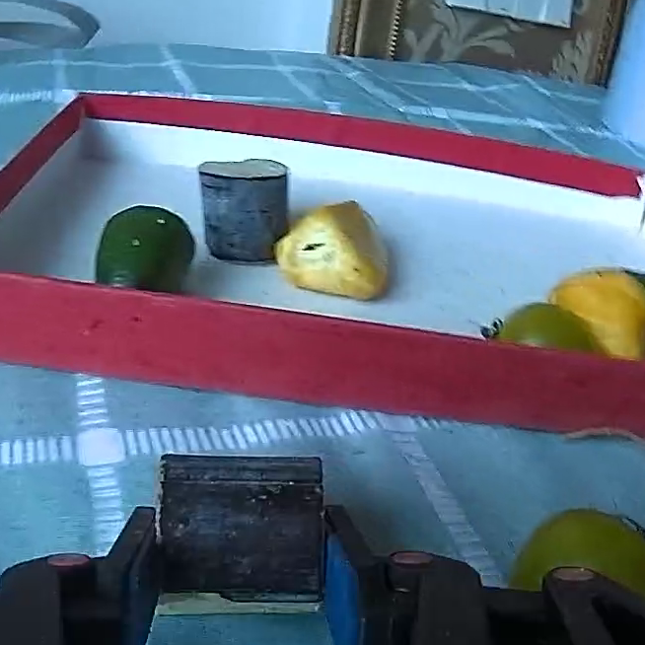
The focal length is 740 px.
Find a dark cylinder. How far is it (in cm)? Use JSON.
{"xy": [244, 196], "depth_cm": 27.3}
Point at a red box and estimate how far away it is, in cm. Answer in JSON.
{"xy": [173, 338], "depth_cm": 21.0}
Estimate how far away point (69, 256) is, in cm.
28.1
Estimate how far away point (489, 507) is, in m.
0.196
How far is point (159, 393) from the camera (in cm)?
22.2
